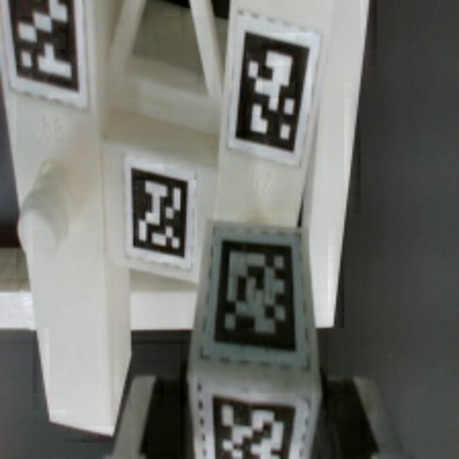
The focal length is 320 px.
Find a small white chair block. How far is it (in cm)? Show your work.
Position in the image: (275, 56)
Edge pixels: (224, 105), (316, 114)
Span in pixels = √((316 − 224)² + (114 − 105)²) = 92 px
True span ≈ 2.9 cm
Distance from the camera = focal length × true span ÷ span in pixels = 320 × 2.9 ÷ 92 = 10.1 cm
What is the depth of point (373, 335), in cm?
26.4
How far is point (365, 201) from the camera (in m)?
0.225
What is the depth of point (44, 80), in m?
0.105
